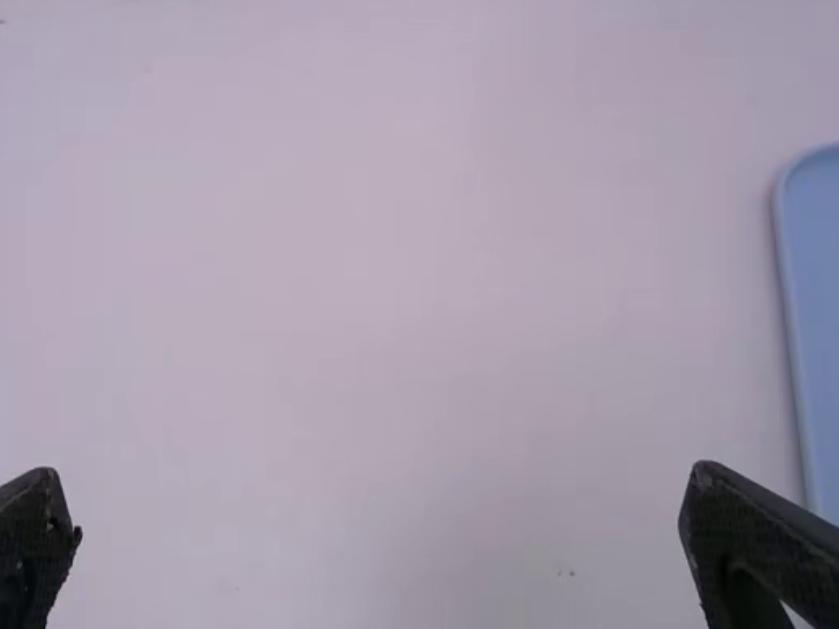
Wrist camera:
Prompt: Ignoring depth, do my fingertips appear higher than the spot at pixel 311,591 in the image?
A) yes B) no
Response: A

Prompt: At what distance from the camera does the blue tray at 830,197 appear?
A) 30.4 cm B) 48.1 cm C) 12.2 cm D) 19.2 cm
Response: A

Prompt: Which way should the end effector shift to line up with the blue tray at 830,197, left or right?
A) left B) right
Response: B

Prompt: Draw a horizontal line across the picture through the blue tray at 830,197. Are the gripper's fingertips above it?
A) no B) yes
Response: A

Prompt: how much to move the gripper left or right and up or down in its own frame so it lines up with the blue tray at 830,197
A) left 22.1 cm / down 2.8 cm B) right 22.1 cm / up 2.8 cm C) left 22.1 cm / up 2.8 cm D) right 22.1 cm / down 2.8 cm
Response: D

